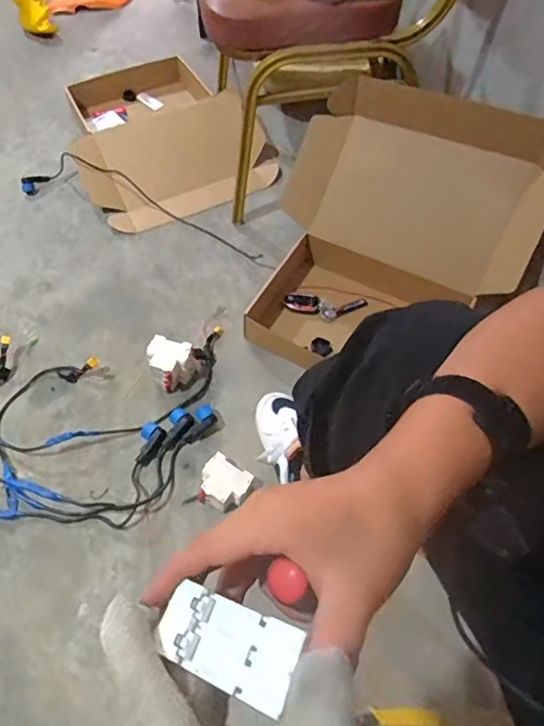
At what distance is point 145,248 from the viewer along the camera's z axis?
3.976 ft

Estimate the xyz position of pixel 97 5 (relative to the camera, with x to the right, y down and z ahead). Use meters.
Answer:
(-0.658, -1.346, 1.831)

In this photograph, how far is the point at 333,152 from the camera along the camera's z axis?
1.190 metres

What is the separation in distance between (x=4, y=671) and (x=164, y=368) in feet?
1.612

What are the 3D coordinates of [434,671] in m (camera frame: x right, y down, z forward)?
(0.212, 0.407, 0.788)

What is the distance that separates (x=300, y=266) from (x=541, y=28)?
0.577m

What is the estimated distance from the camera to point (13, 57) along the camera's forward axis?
1680mm

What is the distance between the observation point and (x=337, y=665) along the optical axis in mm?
239

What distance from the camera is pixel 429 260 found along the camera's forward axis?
1106mm

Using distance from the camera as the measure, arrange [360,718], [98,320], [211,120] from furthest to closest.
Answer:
1. [211,120]
2. [98,320]
3. [360,718]

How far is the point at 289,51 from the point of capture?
3.245 ft

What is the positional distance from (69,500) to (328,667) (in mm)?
733

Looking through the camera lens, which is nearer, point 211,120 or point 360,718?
point 360,718

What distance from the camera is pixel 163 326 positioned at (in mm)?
1095

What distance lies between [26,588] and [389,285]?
85.5 cm

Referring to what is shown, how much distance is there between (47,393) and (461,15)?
1.207m

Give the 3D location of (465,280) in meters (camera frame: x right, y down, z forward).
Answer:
(0.380, -0.169, 1.091)

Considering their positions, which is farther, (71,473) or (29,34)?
(29,34)

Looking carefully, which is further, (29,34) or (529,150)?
(29,34)

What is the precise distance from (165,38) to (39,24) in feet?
1.599

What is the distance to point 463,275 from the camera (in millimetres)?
1088

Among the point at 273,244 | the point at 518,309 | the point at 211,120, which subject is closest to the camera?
the point at 518,309

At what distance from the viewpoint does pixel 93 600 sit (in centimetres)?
80.4
